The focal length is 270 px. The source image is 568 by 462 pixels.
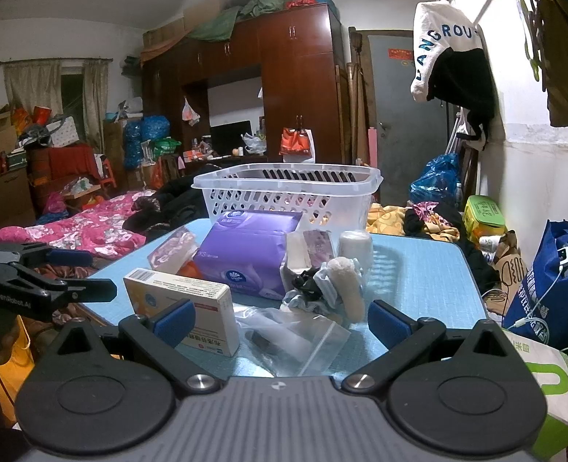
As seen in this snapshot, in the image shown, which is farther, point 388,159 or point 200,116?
point 200,116

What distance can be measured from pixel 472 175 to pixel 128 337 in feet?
6.021

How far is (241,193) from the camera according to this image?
15.47 inches

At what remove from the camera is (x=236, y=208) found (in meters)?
0.414

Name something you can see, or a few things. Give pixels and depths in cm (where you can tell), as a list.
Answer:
- clear zip bag [296,339]
- white roll [355,245]: 30.8 cm
- pale rolled bandage [349,288]: 23.6 cm

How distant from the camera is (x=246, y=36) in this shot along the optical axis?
2408mm

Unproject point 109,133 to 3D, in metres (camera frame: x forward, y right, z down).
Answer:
(3.069, -2.433, -1.377)

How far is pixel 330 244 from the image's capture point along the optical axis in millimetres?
281

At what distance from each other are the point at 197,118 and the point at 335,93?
1856 millimetres

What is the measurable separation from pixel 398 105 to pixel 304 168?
8.142 feet

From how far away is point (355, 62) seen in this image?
100.64 inches

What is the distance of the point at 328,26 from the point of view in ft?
6.849

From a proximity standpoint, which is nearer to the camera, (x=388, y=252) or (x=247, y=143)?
(x=388, y=252)

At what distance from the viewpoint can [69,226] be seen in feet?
4.397

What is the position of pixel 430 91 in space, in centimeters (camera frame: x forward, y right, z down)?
(107.4, 72.2, -69.3)

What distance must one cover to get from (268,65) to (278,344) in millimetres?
2891

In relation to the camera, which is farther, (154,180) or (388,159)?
(154,180)

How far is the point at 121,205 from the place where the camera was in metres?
1.923
